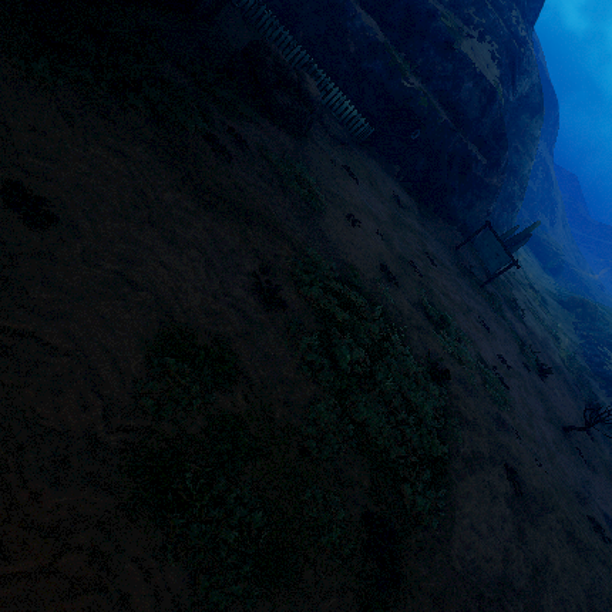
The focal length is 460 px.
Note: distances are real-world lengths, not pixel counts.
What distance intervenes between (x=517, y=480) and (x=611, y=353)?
117ft

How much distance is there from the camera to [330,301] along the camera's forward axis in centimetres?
917

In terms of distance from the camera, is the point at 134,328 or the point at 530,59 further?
the point at 530,59

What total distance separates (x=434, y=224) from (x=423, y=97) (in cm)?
660

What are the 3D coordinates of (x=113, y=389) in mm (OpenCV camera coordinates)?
(-1846, 786, 4743)

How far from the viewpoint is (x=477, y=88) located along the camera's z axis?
83.3 ft

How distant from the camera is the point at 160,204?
22.9 feet

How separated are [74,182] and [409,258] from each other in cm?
1118

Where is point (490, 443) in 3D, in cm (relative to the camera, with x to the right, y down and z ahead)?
(443, 325, 1075)

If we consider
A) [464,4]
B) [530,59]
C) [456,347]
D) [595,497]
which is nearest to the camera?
[456,347]

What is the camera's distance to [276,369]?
22.2 feet

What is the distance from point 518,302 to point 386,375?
23.7m

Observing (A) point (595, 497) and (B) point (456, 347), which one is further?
(A) point (595, 497)

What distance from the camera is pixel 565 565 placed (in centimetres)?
969

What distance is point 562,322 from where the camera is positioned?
41.5 m

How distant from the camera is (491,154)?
26641 millimetres

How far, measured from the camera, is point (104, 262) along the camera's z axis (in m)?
5.58

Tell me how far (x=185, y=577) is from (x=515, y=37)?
42551 mm

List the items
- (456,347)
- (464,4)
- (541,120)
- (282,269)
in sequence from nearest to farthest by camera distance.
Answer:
1. (282,269)
2. (456,347)
3. (464,4)
4. (541,120)

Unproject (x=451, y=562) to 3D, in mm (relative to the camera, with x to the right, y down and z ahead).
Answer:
(2244, 3866, 7048)

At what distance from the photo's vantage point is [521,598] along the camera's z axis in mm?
7850

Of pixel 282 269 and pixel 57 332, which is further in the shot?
pixel 282 269

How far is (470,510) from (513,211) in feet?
139
